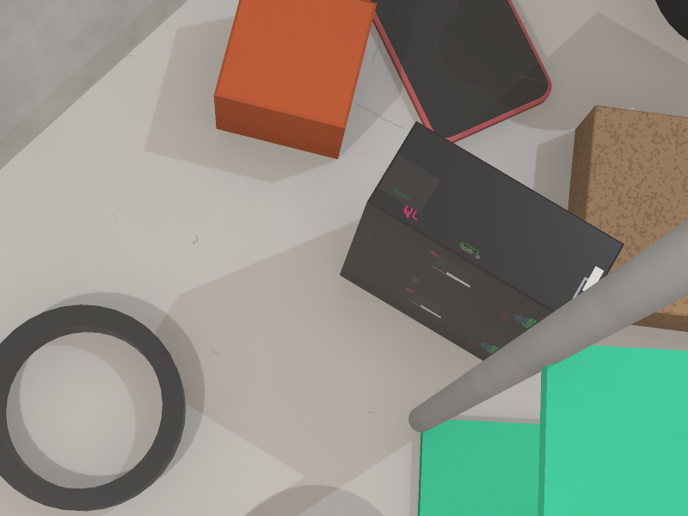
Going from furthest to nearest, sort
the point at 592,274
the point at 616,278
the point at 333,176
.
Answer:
the point at 333,176
the point at 592,274
the point at 616,278

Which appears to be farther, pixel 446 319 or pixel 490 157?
pixel 490 157

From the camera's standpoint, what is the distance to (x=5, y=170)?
746 mm

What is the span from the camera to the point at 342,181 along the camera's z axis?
29.75 inches

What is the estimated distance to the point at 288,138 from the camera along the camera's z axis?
739 mm

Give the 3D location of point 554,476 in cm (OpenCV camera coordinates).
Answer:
(5.9, 6.1, 42.2)

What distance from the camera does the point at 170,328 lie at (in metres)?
0.737

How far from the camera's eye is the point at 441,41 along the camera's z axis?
763 millimetres

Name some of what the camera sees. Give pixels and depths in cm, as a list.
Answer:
- box [470,247]: 57.6 cm

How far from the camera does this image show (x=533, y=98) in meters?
0.761

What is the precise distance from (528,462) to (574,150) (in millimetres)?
160

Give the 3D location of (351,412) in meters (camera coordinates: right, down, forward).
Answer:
(0.004, 0.075, 0.736)

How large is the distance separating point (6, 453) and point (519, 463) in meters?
0.243

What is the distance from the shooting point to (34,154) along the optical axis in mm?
748

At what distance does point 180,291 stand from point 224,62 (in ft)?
0.387

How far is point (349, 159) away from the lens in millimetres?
758

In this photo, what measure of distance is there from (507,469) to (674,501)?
1.004 feet

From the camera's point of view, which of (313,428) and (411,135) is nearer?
(411,135)
